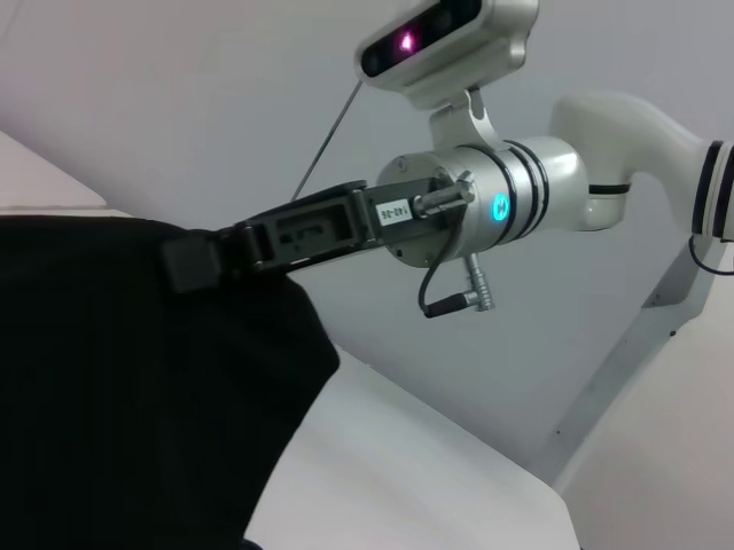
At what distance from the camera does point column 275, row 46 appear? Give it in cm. About 75.3 centimeters from the camera.
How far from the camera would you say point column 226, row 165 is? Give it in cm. 78.1 centimeters, roughly.
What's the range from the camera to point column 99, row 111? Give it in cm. Depth: 79.2 centimeters.
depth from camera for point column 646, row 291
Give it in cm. That's 73.7 centimeters.
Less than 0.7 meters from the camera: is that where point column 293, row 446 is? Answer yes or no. Yes
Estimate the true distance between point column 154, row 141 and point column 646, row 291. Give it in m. Roughly 0.559 meters in a straight line.
